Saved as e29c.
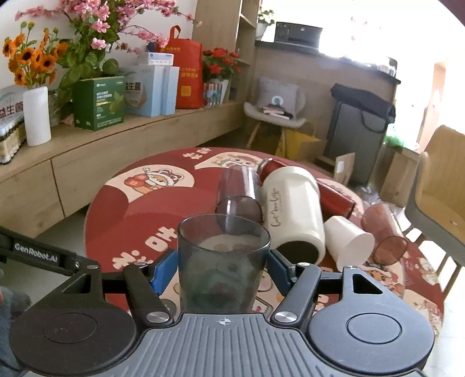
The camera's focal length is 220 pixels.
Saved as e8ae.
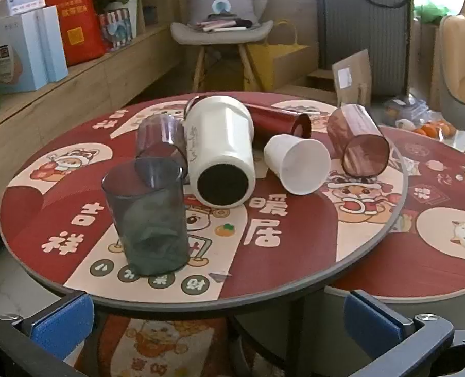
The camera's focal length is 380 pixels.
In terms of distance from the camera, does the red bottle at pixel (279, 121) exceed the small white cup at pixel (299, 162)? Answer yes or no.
Yes.

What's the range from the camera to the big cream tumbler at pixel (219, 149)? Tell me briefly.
Its depth is about 38.0 centimetres.

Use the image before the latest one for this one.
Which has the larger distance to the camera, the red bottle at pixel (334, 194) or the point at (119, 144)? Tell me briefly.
The point at (119, 144) sits farther back.

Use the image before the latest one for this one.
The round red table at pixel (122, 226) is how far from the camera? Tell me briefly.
26.8 centimetres from the camera.

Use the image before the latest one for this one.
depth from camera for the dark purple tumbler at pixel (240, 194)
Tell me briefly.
Depth: 26.2 centimetres.

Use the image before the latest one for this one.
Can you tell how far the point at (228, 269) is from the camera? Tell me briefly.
The depth is 10.7 centimetres.

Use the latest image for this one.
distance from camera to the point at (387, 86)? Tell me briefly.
Approximately 175.5 centimetres.

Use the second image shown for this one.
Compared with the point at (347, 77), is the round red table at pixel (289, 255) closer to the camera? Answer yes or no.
Yes.

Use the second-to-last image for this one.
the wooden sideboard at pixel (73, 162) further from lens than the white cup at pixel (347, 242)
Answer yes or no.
Yes.

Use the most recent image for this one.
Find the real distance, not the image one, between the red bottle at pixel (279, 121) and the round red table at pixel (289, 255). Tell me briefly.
Around 19.6 centimetres.

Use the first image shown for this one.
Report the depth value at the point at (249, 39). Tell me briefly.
Somewhere near 147.4 centimetres.

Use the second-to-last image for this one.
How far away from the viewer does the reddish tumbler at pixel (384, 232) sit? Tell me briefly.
Its depth is about 25.2 centimetres.

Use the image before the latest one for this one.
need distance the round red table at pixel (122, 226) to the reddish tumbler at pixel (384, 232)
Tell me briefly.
roughly 37.1 centimetres

